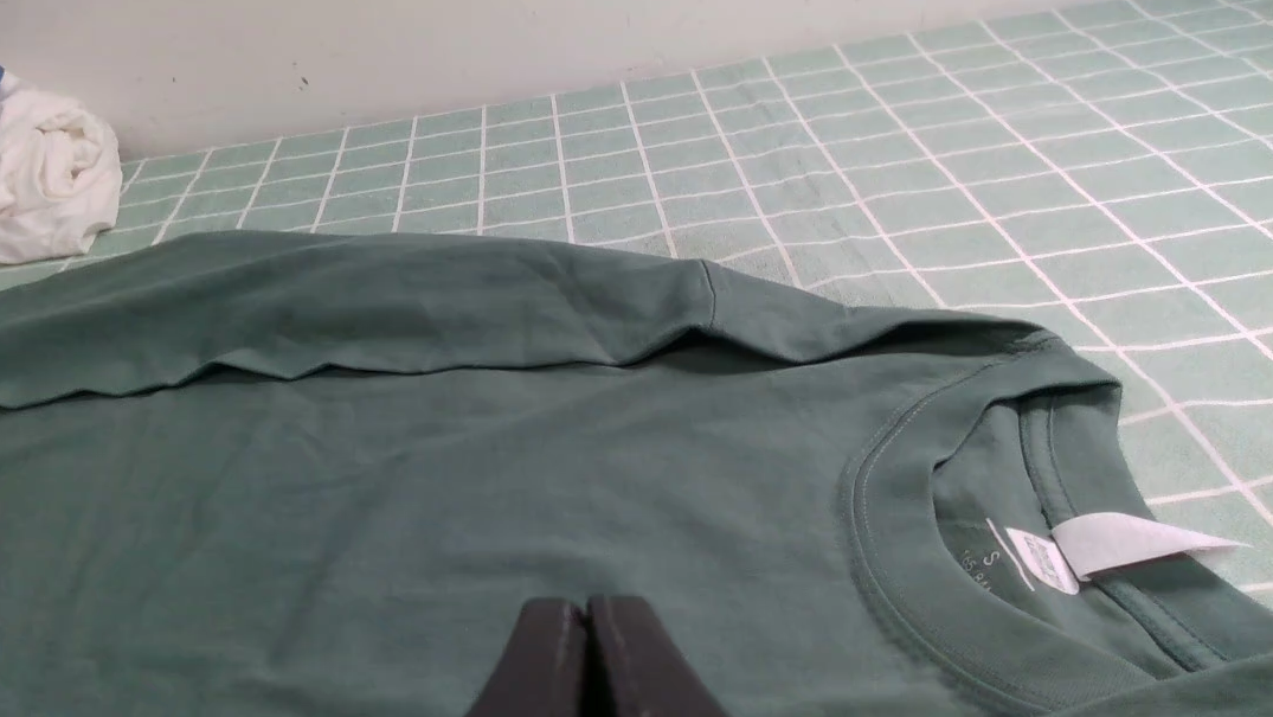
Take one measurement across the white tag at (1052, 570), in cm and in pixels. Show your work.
Real span ≈ 2.3 cm
Edges: (1024, 531), (1068, 593)
Span in pixels = sqrt((1068 - 1024)^2 + (593 - 531)^2) = 76 px
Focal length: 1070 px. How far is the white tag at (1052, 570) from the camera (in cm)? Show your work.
Distance = focal length * real span / span in pixels = 1070 * 2.3 / 76 = 32.4 cm
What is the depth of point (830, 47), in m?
0.76
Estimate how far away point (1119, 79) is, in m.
0.63
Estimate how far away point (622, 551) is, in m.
0.35
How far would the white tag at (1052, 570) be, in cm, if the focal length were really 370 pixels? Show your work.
Distance = focal length * real span / span in pixels = 370 * 2.3 / 76 = 11.2 cm
